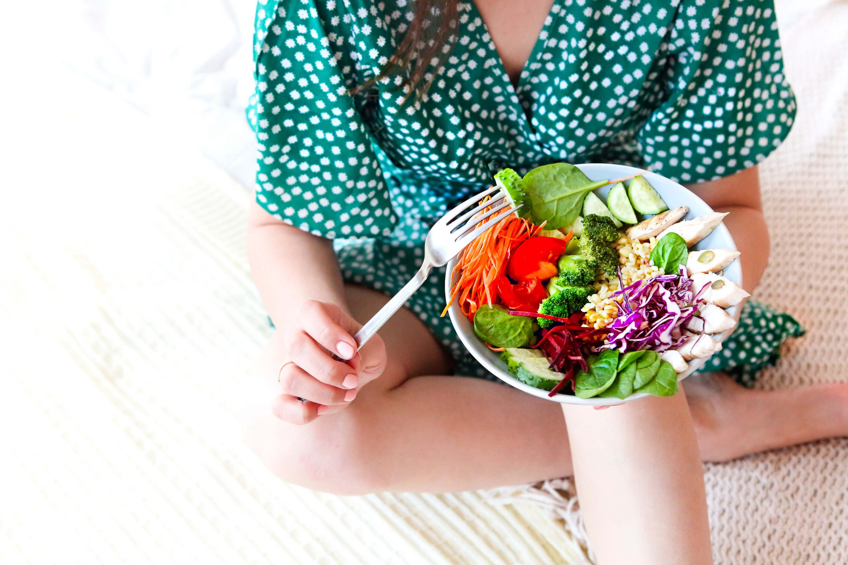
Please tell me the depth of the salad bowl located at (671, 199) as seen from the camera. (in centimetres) About 70.4 cm
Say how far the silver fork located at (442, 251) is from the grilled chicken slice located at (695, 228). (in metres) About 0.196 m
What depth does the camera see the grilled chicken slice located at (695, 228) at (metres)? About 0.661 m
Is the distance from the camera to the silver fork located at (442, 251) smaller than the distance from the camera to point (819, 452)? Yes
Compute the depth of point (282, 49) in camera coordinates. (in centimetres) About 76.9 cm
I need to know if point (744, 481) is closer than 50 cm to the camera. No
